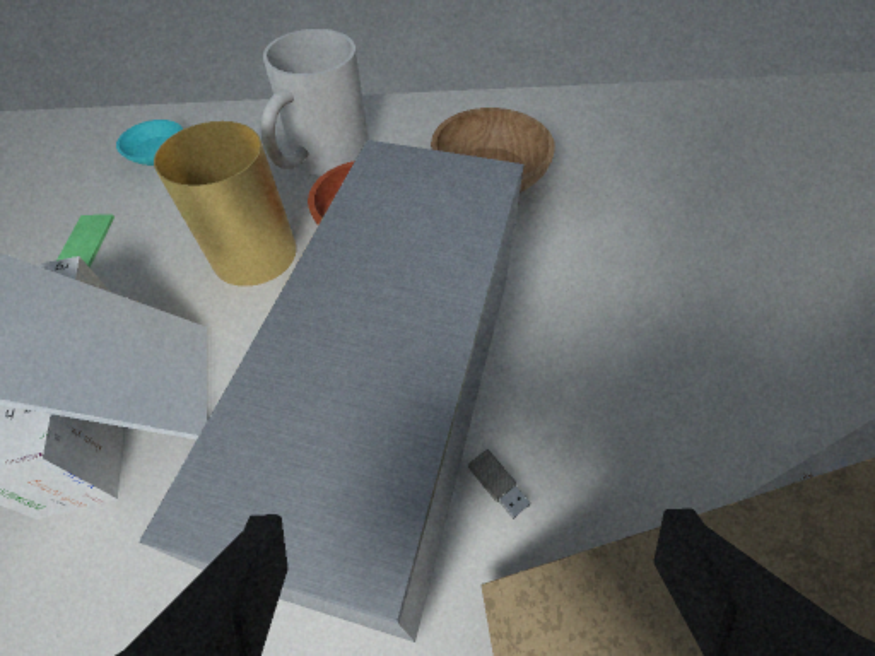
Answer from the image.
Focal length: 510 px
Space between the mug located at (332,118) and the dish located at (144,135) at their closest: 9.2 centimetres
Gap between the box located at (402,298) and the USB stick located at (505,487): 0.5 centimetres
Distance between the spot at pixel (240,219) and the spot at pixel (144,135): 22.6 centimetres
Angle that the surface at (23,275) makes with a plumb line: 36°
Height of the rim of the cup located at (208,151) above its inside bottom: 8.7 centimetres
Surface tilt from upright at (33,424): 90°
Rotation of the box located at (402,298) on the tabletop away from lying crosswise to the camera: 75°
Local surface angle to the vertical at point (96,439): 0°
